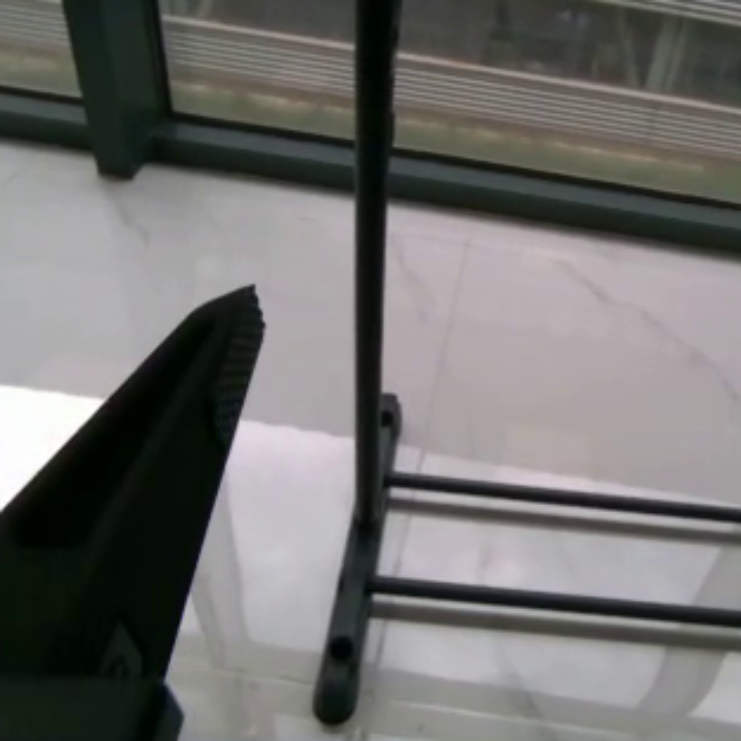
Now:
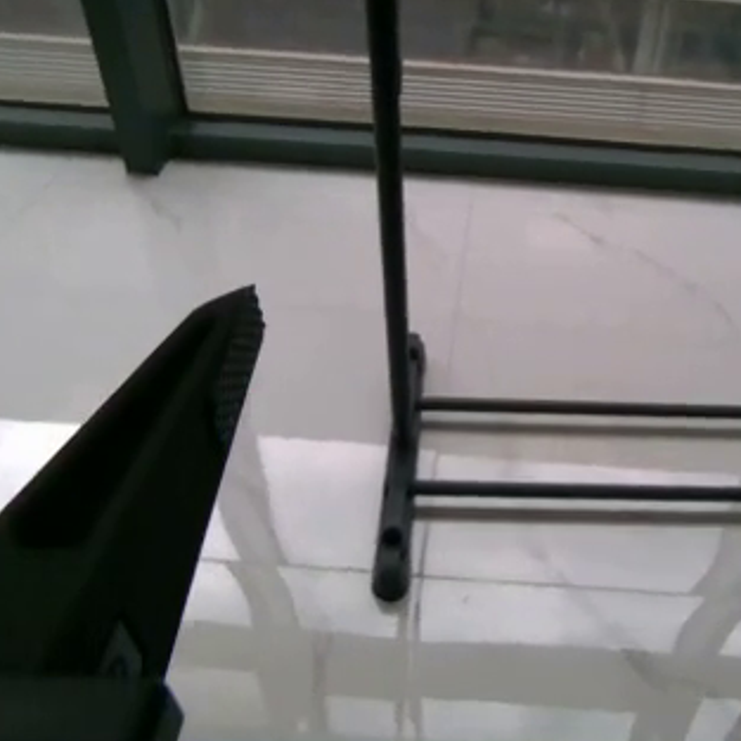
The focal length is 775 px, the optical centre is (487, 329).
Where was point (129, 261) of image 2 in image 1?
[85, 278]
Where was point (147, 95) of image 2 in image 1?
[126, 89]
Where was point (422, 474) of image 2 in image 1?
[383, 569]
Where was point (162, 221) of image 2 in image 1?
[130, 234]
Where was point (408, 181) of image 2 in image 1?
[395, 208]
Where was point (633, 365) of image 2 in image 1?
[629, 447]
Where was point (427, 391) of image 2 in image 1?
[398, 465]
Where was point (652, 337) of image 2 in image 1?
[652, 414]
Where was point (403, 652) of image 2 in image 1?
out of view
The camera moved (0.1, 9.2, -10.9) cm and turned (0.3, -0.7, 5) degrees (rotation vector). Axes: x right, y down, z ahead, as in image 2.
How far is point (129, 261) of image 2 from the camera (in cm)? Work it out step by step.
Same point in image 1: (85, 278)
Lens distortion: small
Corrected for the turn = (85, 278) rotated by (-0.3, 0.7, -5) degrees = (94, 317)
Parallax in y = 317 - 261 = 56 px
Pixels from centre = 317 - 329 = -12 px
Depth = (focal length × move down - pixels from centre × move ahead) / parallax = (775 × 9.2 - (-12) × (-10.9)) / 56 = (7130 - 130.8) / 56 = 6999.2 / 56 = 125.0 cm
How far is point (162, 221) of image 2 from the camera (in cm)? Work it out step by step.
Same point in image 1: (130, 234)
Lens distortion: small
Corrected for the turn = (130, 234) rotated by (-0.3, 0.7, -5) degrees = (135, 269)
Parallax in y = 269 - 221 = 48 px
Pixels from centre = 269 - 329 = -60 px
Depth = (focal length × move down - pixels from centre × move ahead) / parallax = (775 × 9.2 - (-60) × (-10.9)) / 48 = (7130 - 654) / 48 = 6476 / 48 = 134.9 cm
